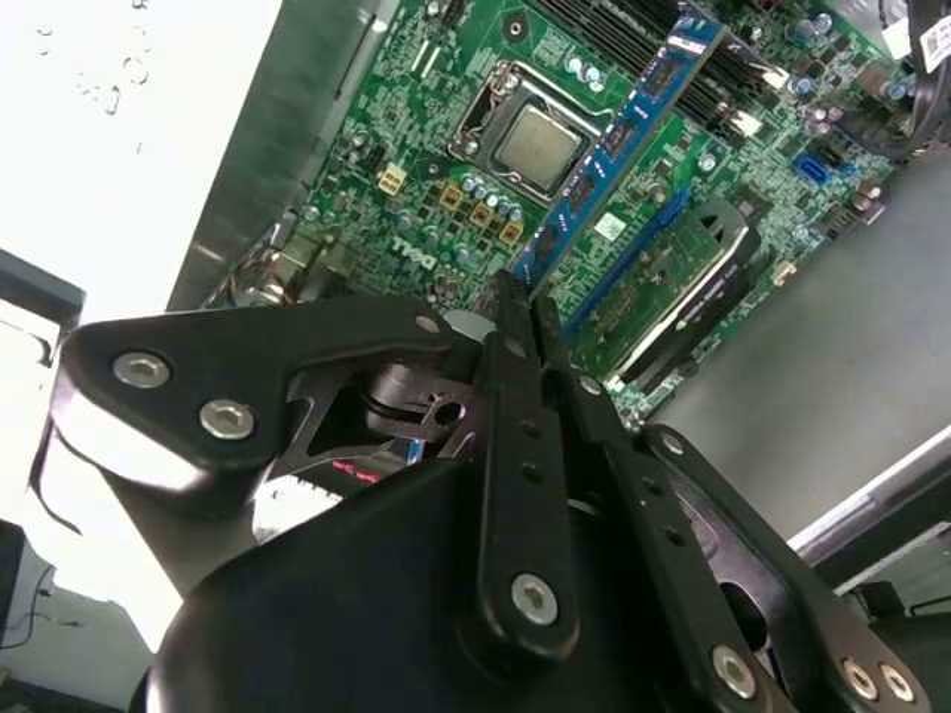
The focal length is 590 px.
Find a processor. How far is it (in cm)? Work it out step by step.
Position in the image: (538, 141)
Edge pixels: (508, 131), (568, 168)
Span in pixels = sqrt((568 - 508)**2 + (168 - 131)**2) = 70 px
Physical span ~ 3.5 cm
Depth = focal length * physical span / span in pixels = 590 * 3.5 / 70 = 29.5 cm
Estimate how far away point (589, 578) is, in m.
0.082
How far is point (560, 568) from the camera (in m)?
0.072
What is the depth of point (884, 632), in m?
1.114
